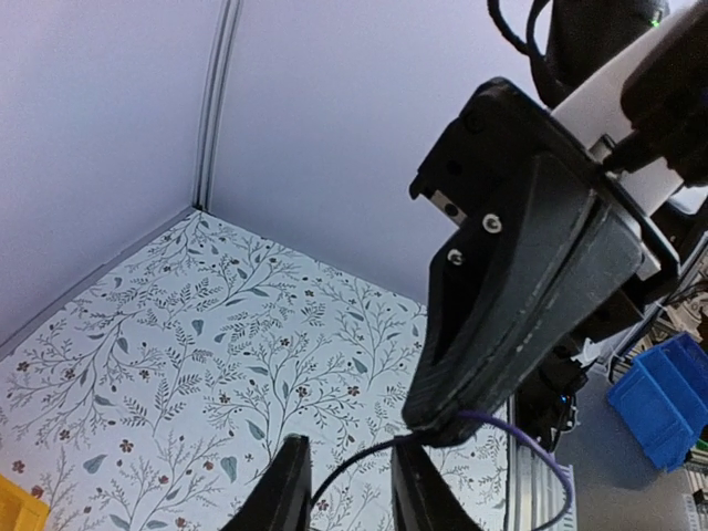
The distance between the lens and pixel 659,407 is fifty centimetres.
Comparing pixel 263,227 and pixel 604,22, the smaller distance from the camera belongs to pixel 604,22.
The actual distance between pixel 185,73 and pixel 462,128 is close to sixty-five centimetres.
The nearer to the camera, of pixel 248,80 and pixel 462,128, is pixel 462,128.
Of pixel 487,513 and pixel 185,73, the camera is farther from pixel 185,73.
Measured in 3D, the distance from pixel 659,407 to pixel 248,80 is one hundred one centimetres.
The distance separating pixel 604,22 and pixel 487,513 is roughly fifty-two centimetres.
